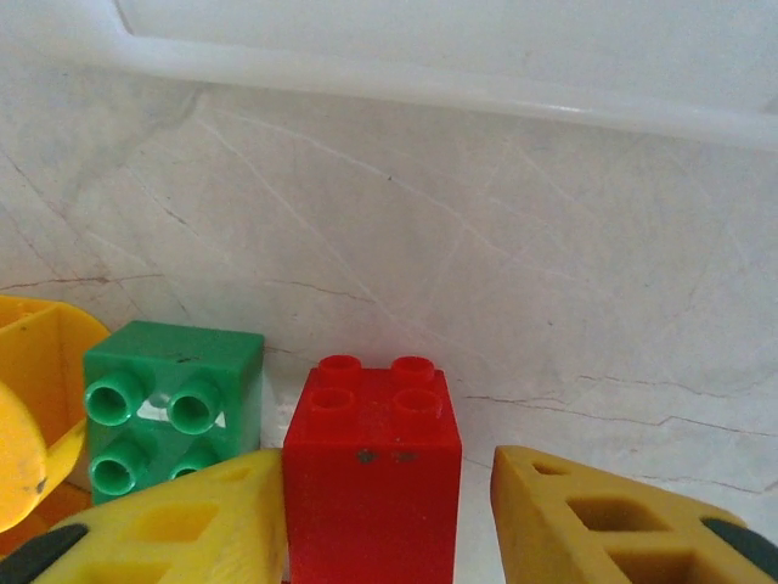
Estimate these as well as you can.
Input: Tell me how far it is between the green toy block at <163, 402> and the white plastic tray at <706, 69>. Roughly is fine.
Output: About 5 inches
